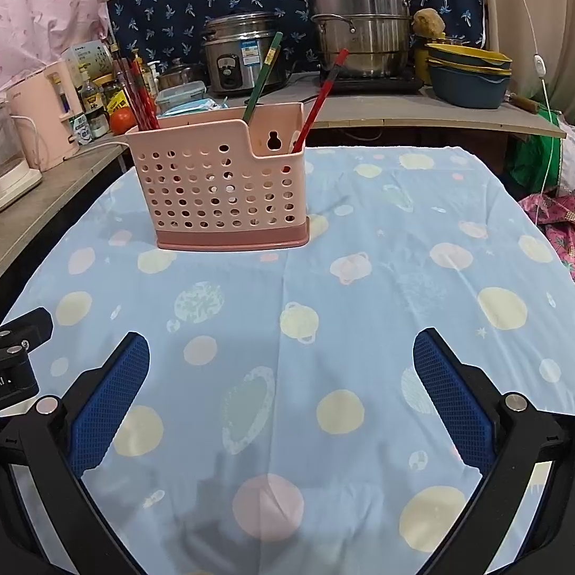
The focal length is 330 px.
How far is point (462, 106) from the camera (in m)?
0.673
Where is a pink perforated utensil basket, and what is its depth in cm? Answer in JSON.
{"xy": [223, 183], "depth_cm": 32.1}
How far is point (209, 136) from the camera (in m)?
0.290
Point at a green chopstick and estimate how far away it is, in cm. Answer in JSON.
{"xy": [261, 78], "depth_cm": 30.8}
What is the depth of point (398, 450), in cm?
17.7
